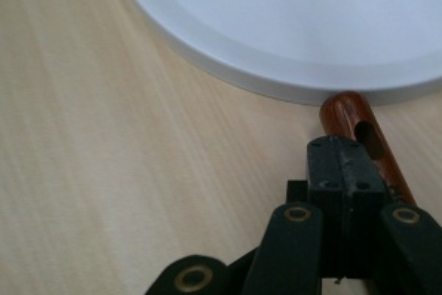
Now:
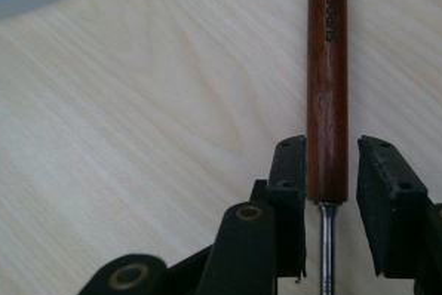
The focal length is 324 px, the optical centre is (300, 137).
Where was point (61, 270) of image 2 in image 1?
out of view
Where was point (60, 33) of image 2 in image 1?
[406, 139]
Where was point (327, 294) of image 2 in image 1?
out of view
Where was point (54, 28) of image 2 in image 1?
[400, 132]
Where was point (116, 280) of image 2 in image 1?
on the gripper
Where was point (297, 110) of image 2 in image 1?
out of view
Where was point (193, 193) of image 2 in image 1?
out of view
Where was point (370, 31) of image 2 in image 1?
out of view
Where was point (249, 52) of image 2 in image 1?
out of view
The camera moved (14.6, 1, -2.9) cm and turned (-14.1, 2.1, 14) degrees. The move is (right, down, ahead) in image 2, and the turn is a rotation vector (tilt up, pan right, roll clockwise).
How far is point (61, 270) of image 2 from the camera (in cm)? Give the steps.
In image 1: out of view, so can't triangulate
Depth: about 13.5 cm
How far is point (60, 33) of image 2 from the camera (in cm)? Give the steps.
In image 1: (406, 139)
Lens distortion: small
With the camera's turn undone = (406, 139) rotated by (14.1, -2.1, -14) degrees = (384, 34)
Parallax in x = 384 - 60 = 324 px
Pixels from centre = 384 - 300 = 84 px
Depth = (focal length * move right - pixels from centre * move ahead) / parallax = (324 * 14.6 - 84 * (-2.9)) / 324 = (4730.4 - (-243.6)) / 324 = 4974 / 324 = 15.4 cm
